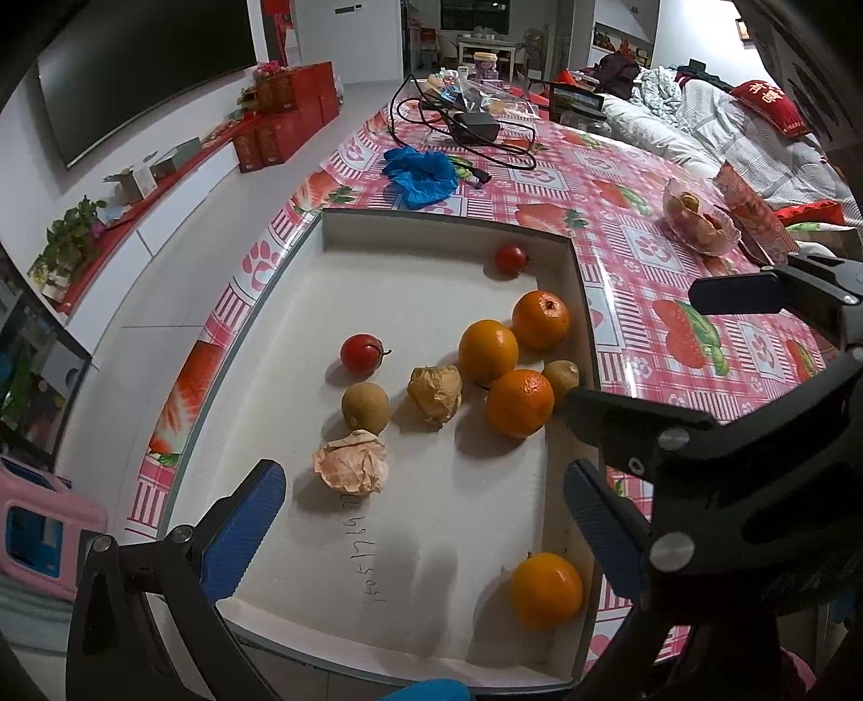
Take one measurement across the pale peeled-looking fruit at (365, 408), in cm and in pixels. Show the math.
True size: about 2.5 cm
Opposite edges: (341, 408), (389, 408)
Size in the image = 389 - 341 = 48 px
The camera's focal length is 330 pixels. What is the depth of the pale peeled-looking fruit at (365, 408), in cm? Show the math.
Distance from the camera = focal length * true size / size in the image = 330 * 2.5 / 48 = 17.2 cm
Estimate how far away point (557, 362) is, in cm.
17.9
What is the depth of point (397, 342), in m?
0.215
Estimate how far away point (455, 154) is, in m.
0.394
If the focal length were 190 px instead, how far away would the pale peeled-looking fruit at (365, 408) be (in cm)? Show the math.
Distance from the camera = focal length * true size / size in the image = 190 * 2.5 / 48 = 9.9 cm
